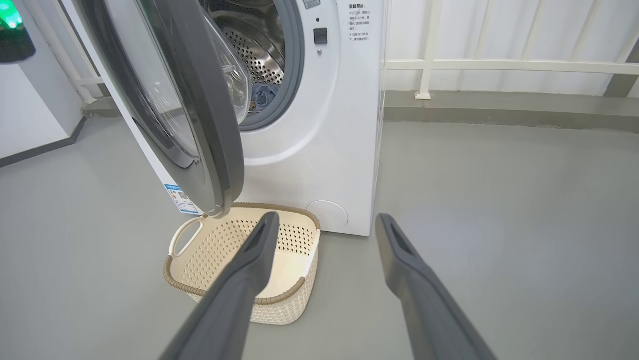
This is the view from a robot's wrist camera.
distance camera the spot at pixel (188, 35)
In mm, please.
=> 164
How much distance lies between the basket located at (215, 249) and the spot at pixel (521, 41), point to point (mm)?
=> 1265
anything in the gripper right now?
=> nothing, it's empty
What's the camera depth reading for the basket located at (215, 249) (mm)?
=> 556
I'd like the distance from the camera to the spot at pixel (455, 144). In mm, please.
=> 875
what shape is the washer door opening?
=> round
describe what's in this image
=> A white front-loading washing machine stands with its door open on a grey floor, with a cream laundry basket in front of it and two dark gripper fingers in the foreground.
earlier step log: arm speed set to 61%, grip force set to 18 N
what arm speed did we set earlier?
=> Arm speed was set to 61%.
